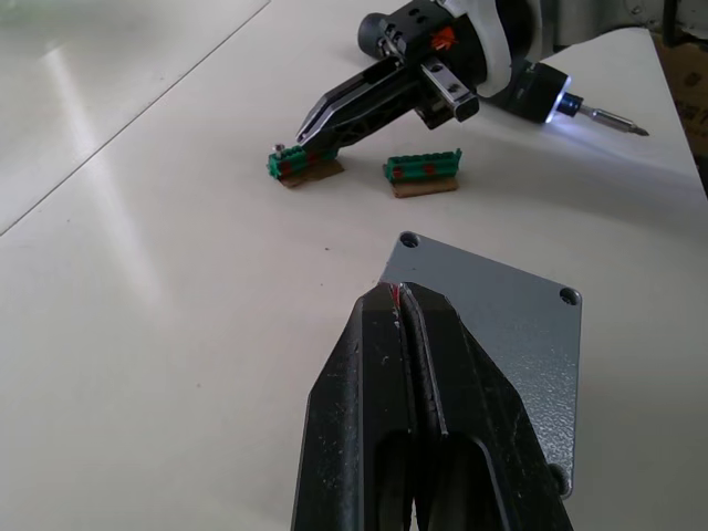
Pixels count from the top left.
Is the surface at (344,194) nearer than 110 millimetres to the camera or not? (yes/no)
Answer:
no
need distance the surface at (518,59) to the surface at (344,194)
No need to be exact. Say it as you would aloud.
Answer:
one hundred twenty-seven millimetres
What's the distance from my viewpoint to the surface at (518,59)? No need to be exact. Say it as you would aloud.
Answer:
two hundred forty-nine millimetres
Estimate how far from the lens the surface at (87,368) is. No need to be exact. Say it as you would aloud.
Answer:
one hundred eighty-four millimetres
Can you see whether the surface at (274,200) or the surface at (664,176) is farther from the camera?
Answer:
the surface at (664,176)
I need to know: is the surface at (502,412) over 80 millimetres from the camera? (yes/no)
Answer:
no
